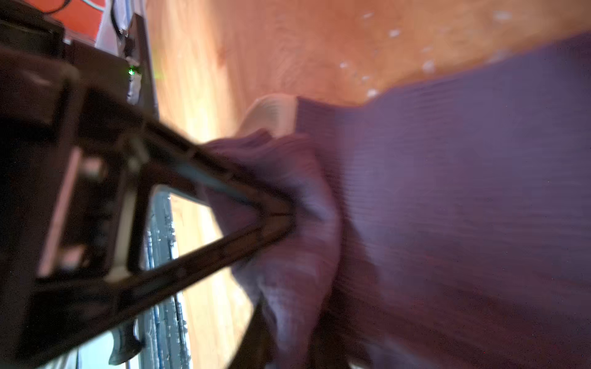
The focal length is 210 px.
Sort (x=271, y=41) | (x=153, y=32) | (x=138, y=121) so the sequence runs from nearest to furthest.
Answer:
1. (x=138, y=121)
2. (x=271, y=41)
3. (x=153, y=32)

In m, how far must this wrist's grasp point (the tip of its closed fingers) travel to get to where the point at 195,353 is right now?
0.133

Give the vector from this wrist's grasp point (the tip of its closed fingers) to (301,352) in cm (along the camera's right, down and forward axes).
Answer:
(0.5, 0.1, -2.9)

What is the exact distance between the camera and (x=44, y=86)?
0.157 ft

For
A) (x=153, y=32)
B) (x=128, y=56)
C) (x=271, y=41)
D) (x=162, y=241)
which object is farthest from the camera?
(x=128, y=56)

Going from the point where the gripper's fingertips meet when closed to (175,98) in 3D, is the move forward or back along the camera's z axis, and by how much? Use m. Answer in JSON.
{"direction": "forward", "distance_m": 0.115}

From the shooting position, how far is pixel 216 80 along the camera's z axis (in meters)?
0.166

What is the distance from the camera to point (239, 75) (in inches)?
5.83

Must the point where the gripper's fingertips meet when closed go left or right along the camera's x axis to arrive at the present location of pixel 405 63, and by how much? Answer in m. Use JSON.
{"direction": "right", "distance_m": 0.048}

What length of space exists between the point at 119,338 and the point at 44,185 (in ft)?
0.868

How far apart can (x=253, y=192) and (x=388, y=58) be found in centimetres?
7.7

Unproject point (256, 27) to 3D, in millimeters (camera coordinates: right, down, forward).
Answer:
(-21, -95, 139)

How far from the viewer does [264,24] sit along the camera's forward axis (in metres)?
0.135

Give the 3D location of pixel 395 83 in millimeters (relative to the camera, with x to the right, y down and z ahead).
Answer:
(44, -36, 85)

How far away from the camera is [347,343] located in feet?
0.292

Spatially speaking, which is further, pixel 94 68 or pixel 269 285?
pixel 94 68

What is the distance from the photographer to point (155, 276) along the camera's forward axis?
0.190 ft

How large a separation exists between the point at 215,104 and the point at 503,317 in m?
0.187

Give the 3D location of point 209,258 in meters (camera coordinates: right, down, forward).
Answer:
(-0.027, 0.025, 0.069)

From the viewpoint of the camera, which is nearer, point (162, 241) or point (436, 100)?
point (436, 100)

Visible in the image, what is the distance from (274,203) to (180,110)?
166mm

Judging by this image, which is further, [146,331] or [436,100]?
[146,331]

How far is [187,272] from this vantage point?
0.064m

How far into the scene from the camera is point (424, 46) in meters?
0.079

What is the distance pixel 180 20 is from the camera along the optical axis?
8.28 inches

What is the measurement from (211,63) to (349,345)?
0.651ft
